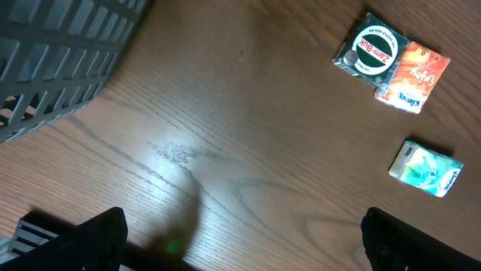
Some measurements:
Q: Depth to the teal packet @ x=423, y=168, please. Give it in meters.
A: Approximately 0.318 m
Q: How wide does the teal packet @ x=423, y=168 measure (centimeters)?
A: Approximately 5.2 cm
